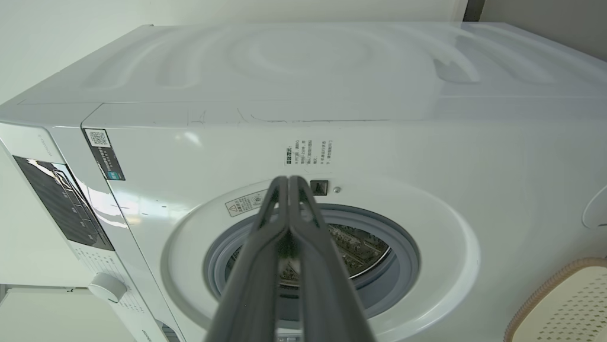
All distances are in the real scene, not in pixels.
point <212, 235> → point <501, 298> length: 49.1 cm
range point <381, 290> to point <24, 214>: 134.1 cm
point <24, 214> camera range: 105.9 cm
